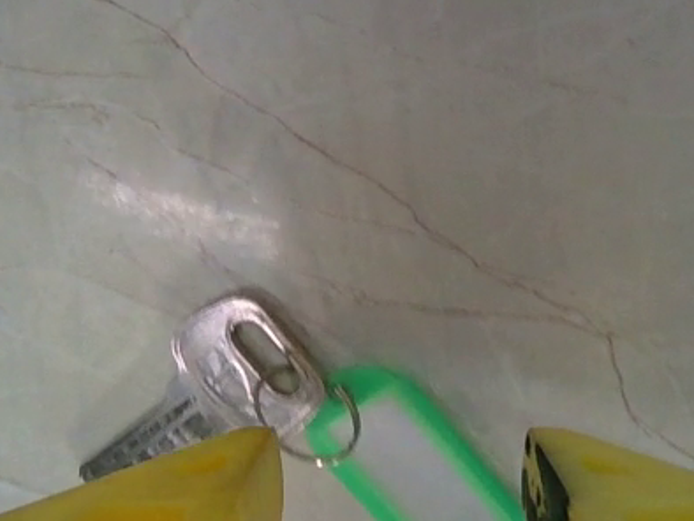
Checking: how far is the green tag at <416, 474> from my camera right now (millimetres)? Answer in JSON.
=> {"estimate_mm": 118}
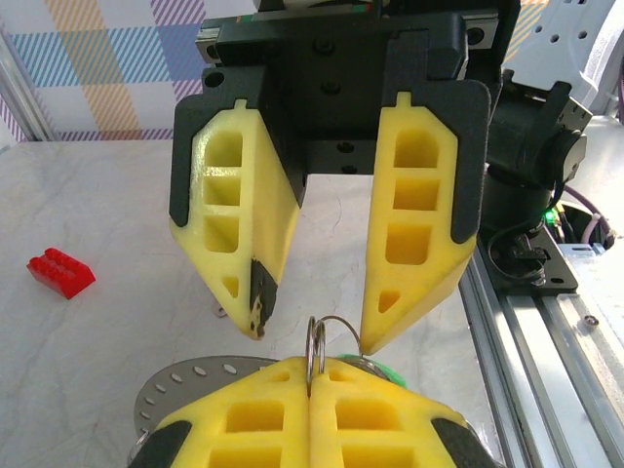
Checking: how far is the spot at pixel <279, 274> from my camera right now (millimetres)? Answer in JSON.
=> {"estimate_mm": 129}
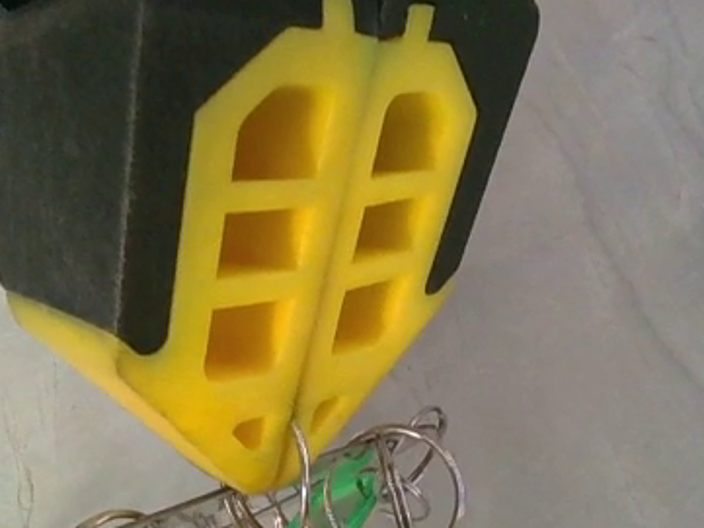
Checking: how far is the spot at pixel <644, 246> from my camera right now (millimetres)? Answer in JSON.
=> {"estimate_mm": 403}
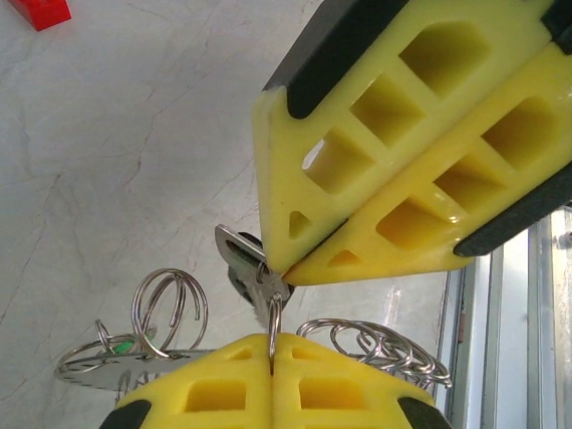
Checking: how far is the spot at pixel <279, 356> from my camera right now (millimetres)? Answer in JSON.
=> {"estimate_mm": 78}
